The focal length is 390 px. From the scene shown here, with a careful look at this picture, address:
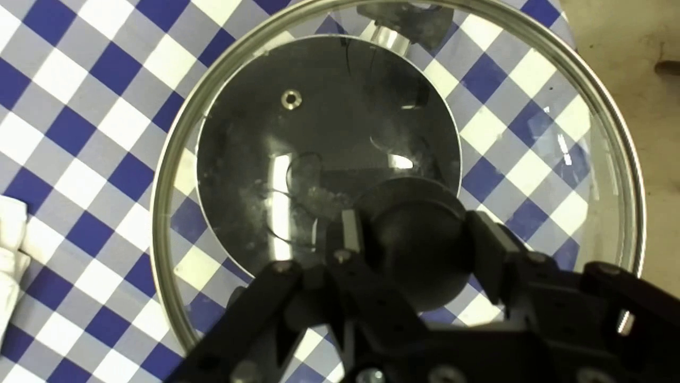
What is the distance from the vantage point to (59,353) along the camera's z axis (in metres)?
0.499

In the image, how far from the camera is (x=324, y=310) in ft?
0.388

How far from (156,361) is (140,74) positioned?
36.1 cm

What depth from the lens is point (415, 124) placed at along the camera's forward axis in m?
0.233

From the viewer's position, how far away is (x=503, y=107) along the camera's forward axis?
0.459m

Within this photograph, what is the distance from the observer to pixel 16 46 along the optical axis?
423mm

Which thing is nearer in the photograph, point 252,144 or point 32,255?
point 252,144

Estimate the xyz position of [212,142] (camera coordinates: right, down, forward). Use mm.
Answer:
(-70, -27, 215)

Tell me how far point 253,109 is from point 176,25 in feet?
0.924

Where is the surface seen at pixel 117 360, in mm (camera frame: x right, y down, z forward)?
(-288, 219, 507)

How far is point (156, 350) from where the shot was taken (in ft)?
1.666

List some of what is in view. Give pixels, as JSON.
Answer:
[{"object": "lid", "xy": [536, 127]}]

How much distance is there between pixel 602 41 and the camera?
1.198 m

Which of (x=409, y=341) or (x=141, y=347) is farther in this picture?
(x=141, y=347)

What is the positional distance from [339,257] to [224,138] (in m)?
0.122

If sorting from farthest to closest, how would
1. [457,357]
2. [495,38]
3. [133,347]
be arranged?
[133,347], [495,38], [457,357]

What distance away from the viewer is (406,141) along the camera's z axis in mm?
232

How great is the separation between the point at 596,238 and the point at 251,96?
0.203 meters
